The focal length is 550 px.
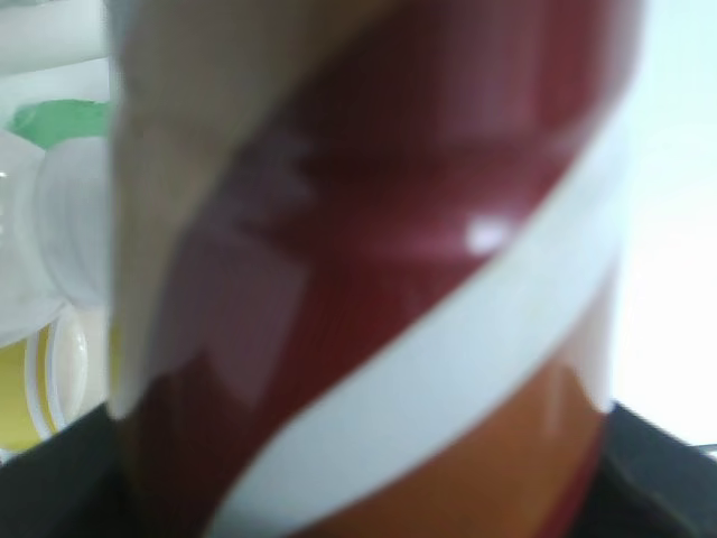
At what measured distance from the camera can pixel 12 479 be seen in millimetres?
66

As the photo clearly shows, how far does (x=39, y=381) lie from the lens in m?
0.17

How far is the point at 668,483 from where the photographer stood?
0.07 metres

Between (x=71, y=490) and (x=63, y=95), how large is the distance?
0.29 m

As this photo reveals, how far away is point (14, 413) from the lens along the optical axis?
0.18m

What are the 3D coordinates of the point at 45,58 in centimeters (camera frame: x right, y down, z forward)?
(-16.7, -10.0, 29.3)

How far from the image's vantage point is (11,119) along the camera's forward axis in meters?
0.28

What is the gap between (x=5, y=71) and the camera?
11.12 inches

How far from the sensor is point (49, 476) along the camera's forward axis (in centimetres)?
6.7

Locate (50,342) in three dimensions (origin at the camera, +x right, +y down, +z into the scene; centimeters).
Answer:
(-9.8, 3.0, 17.5)

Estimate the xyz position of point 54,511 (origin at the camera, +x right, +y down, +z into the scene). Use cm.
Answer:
(-3.4, 2.9, 6.1)

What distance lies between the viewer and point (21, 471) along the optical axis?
0.222ft

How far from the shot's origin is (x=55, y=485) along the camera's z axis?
0.07m
